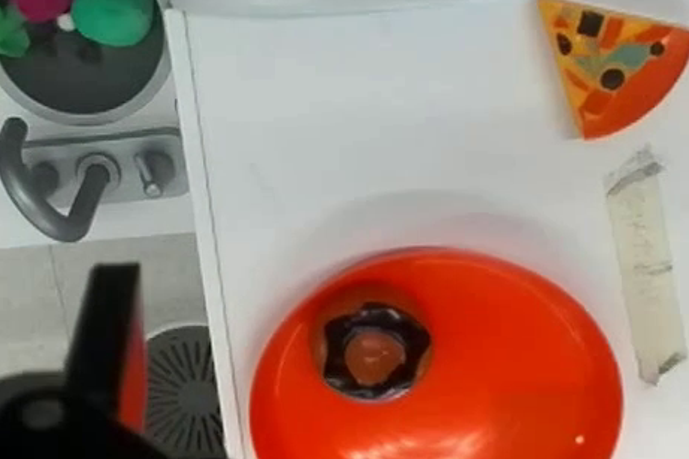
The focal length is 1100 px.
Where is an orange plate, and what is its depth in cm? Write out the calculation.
Location: (487, 420)
Opposite edges: (249, 418), (618, 376)
Size in pixels = √((618 - 249)² + (418 - 376)²) = 371 px
True size ≈ 18.3 cm
Depth = focal length × true size / size in pixels = 1100 × 18.3 / 371 = 54.3 cm
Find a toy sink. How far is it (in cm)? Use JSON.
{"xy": [78, 78], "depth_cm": 93.3}
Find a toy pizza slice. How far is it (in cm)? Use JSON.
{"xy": [616, 69], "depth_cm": 48.3}
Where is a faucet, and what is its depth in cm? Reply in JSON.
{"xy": [78, 175], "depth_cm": 92.8}
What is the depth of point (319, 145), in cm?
52.1
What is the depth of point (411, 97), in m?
0.508
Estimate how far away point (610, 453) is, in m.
0.538
